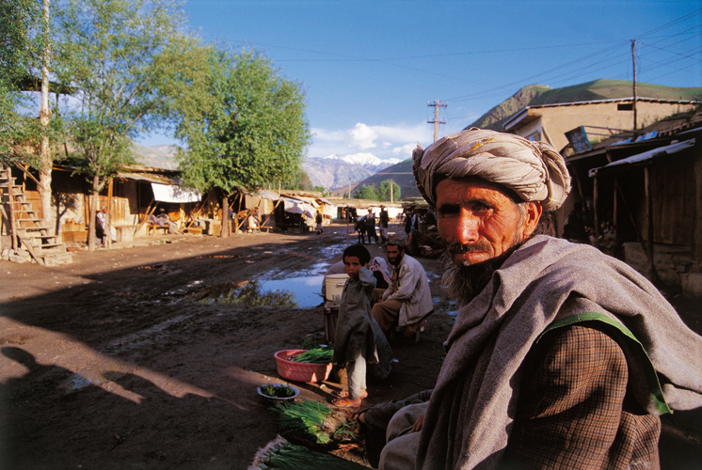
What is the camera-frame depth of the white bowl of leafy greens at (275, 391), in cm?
385.4
